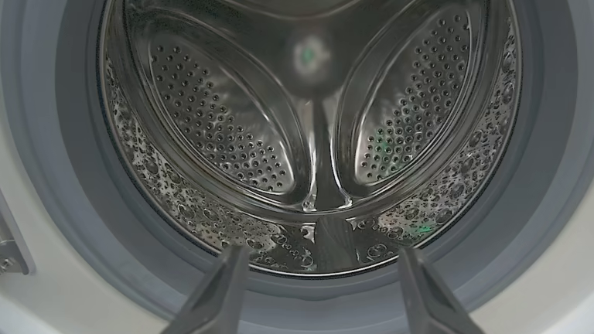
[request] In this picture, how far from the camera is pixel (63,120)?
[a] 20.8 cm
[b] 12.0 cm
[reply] [a] 20.8 cm
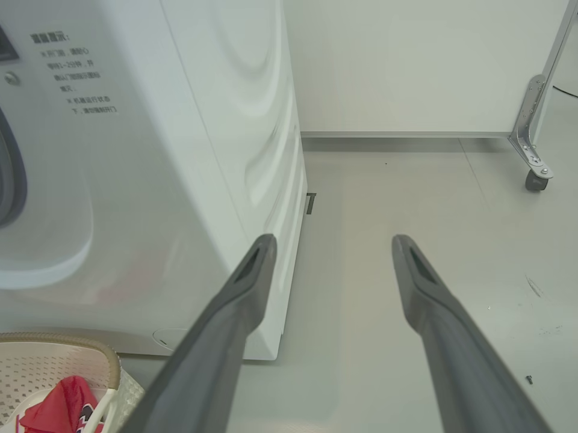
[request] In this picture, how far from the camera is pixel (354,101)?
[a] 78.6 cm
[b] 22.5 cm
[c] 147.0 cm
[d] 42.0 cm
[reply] [a] 78.6 cm
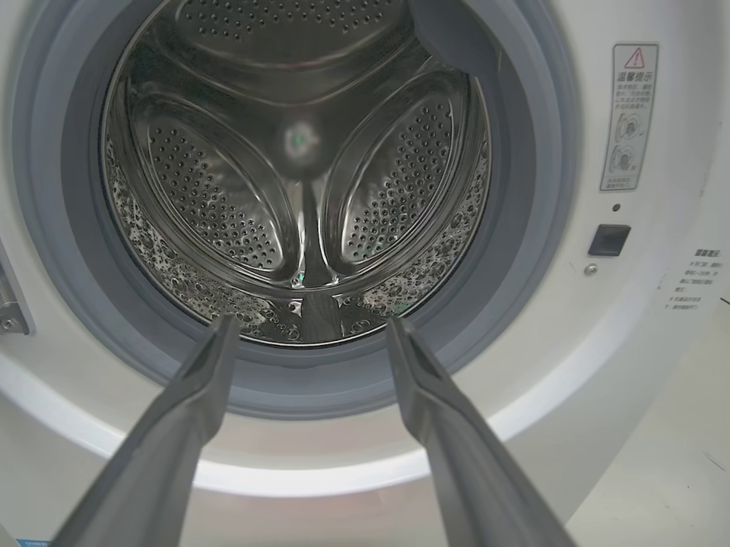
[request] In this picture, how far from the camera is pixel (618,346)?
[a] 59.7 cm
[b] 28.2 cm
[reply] [b] 28.2 cm
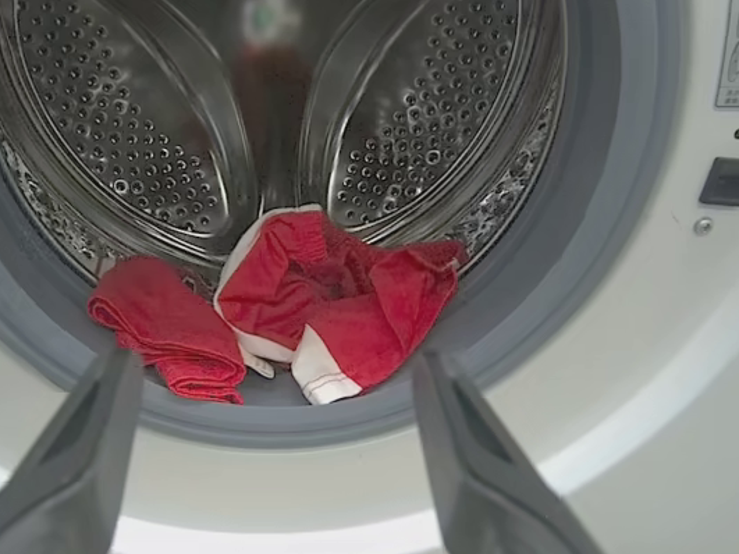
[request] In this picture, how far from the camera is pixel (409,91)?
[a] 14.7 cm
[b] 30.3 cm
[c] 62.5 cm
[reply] [c] 62.5 cm
